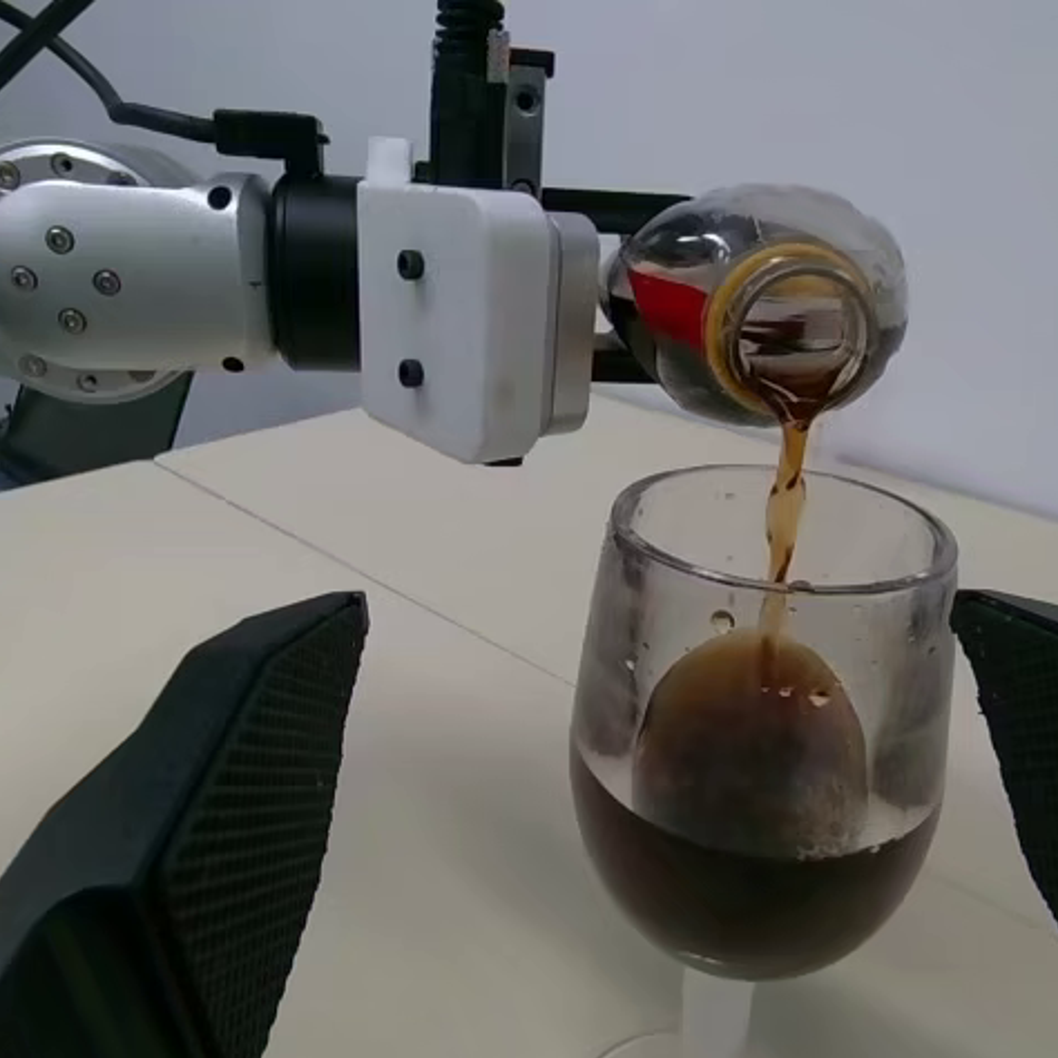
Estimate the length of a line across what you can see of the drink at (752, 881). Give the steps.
True size: about 5.8 cm
Opposite edges: (590, 853), (896, 907)
Size in the image = sqrt((896 - 590)^2 + (907 - 853)^2) = 311 px
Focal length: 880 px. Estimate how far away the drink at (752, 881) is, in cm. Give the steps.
Depth = focal length * true size / size in the image = 880 * 5.8 / 311 = 16.4 cm
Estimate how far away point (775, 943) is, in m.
0.15
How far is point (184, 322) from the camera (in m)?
0.19
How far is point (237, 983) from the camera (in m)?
0.07
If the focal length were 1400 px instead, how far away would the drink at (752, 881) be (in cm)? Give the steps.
Depth = focal length * true size / size in the image = 1400 * 5.8 / 311 = 26.1 cm
